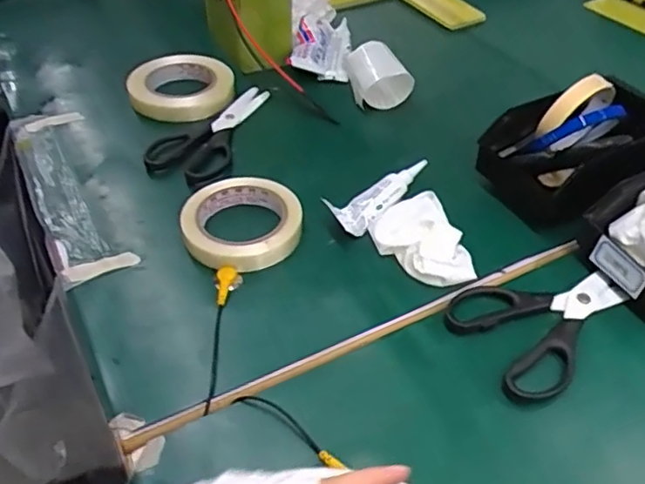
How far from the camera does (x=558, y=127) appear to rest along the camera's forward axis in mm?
591

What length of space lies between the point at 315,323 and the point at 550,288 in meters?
0.205

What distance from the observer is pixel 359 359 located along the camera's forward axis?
49.0 centimetres

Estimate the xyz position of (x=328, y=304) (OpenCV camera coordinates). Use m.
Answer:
(0.005, 0.053, 0.524)

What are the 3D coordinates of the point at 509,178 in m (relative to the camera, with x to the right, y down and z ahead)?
(0.193, -0.066, 0.640)

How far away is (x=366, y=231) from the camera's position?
59.2cm

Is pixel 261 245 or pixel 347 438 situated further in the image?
pixel 261 245

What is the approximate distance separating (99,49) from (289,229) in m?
0.604

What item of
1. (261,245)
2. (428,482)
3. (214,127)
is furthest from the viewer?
(214,127)

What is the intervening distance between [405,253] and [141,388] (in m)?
0.245

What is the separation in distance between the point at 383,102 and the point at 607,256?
339mm

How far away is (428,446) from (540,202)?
0.318 metres

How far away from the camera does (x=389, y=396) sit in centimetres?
46.4

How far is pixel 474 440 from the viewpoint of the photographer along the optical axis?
44.2 cm

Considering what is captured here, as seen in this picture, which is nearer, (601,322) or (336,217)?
(601,322)

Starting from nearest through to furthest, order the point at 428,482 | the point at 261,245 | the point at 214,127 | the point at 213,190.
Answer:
1. the point at 428,482
2. the point at 261,245
3. the point at 213,190
4. the point at 214,127

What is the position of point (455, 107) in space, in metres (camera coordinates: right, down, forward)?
(0.178, -0.180, 0.828)

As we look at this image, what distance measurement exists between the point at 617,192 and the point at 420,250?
0.173m

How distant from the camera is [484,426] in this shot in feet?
1.477

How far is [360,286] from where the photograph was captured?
540mm

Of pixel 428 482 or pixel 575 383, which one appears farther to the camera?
pixel 575 383

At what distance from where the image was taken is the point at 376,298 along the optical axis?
52.9cm

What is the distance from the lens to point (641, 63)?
0.943 m
